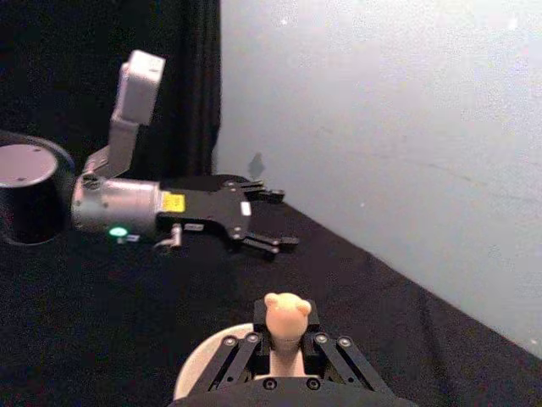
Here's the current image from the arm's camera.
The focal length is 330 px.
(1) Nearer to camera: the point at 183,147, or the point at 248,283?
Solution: the point at 248,283
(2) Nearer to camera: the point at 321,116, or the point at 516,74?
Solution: the point at 516,74
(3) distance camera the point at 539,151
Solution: 374 millimetres
